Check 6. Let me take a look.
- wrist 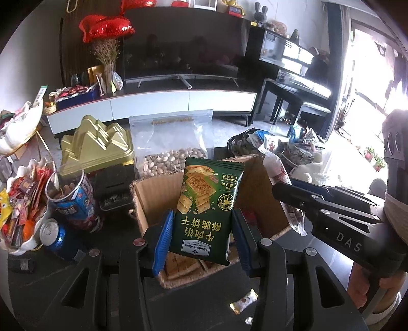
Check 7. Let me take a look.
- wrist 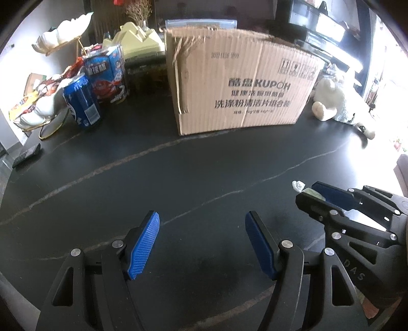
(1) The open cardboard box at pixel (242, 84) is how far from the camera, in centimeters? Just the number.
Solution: 17.4
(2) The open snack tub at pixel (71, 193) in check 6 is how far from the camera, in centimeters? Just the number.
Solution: 19.4
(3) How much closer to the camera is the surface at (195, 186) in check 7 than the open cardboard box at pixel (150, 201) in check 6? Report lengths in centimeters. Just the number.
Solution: 6.2
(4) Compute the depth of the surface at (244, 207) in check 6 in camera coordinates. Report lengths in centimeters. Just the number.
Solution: 36.2
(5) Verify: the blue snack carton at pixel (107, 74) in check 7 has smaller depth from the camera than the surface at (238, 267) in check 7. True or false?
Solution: False.
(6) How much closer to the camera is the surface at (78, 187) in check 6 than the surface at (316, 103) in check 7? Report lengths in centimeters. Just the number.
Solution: 6.5
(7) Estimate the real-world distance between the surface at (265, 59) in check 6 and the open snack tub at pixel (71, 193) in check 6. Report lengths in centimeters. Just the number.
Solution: 178.3
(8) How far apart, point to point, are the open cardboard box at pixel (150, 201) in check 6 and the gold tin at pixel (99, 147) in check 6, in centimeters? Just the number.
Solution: 17.9
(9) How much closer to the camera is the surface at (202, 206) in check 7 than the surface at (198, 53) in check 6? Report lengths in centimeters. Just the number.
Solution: 96.2
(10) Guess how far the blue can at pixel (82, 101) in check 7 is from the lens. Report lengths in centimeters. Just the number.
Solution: 20.4
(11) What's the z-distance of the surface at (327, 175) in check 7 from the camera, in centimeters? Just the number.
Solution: 20.2
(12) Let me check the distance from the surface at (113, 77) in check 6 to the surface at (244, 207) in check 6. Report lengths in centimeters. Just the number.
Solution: 136.6
